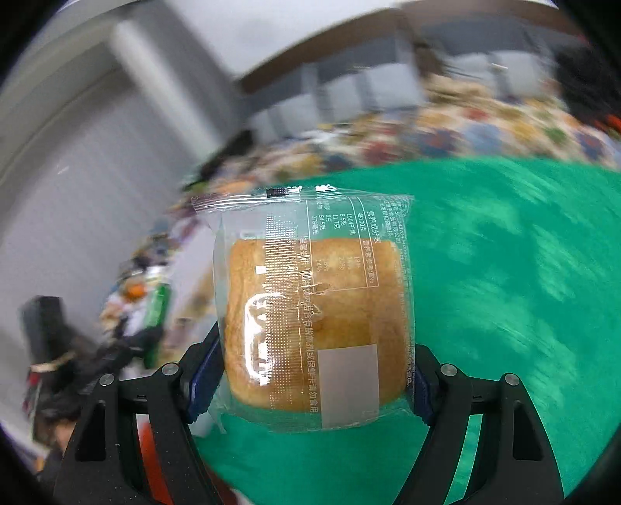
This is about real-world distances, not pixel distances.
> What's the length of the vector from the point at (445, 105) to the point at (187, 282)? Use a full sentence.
As the crow flies, the point at (445, 105) to the point at (187, 282) is 48.8 inches.
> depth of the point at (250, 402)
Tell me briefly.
The point at (250, 402) sits 3.2 inches from the camera.
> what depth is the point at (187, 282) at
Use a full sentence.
The point at (187, 282) has a depth from the camera of 23.8 inches.
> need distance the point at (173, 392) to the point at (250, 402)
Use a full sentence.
A string stretched from the point at (173, 392) to the point at (250, 402) would measure 1.2 inches.
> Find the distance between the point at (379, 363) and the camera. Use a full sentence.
Seen from the camera, the point at (379, 363) lies at a depth of 3.3 inches.
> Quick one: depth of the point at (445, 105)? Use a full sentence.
The camera sees the point at (445, 105) at a depth of 31.3 inches.
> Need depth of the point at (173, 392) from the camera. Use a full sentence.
The camera is separated from the point at (173, 392) by 2.6 inches.
